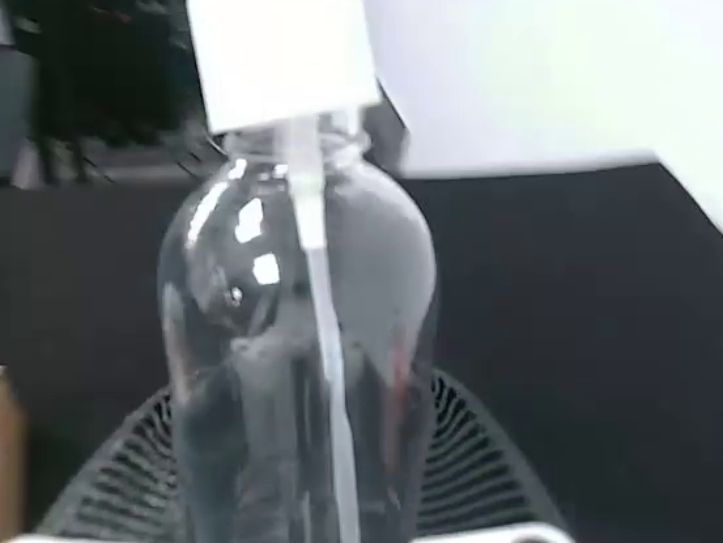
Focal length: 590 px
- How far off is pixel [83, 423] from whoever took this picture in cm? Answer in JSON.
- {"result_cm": 30.2}
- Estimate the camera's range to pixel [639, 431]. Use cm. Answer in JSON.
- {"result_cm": 32.3}
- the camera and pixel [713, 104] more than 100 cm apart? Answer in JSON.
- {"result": false}
